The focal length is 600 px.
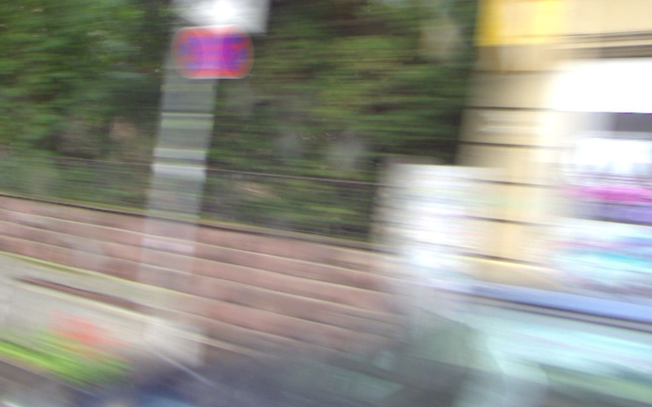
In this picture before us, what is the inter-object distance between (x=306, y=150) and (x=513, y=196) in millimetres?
2346

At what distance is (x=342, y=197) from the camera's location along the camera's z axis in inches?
280

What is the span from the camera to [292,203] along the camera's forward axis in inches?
268

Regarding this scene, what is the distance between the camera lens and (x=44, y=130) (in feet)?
28.2

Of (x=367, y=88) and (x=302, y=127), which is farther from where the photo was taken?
(x=302, y=127)

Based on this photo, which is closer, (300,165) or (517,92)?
(517,92)

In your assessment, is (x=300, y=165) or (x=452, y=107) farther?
(x=300, y=165)

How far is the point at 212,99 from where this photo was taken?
7.17m

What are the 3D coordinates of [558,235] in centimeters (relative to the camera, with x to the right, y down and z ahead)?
(198, 27, 555)

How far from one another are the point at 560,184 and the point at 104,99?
619 cm

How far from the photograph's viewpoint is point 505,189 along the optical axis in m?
5.55

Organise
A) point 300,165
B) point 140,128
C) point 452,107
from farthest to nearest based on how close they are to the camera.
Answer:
point 140,128 → point 300,165 → point 452,107

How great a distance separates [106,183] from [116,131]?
1.30 m

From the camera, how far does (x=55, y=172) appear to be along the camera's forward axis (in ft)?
29.4

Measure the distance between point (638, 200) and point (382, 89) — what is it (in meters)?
2.52

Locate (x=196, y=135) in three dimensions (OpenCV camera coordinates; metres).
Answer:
(-1.72, -0.87, 7.77)

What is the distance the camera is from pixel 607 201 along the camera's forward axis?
5448 mm

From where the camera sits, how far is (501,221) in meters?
5.51

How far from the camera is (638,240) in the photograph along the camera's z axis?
5344 millimetres

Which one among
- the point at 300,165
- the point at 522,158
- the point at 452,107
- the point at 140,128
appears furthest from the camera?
the point at 140,128

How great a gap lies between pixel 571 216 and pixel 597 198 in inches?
9.7

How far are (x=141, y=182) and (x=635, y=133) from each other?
542 centimetres

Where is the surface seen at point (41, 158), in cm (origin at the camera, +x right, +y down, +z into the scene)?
(-437, -67, 871)
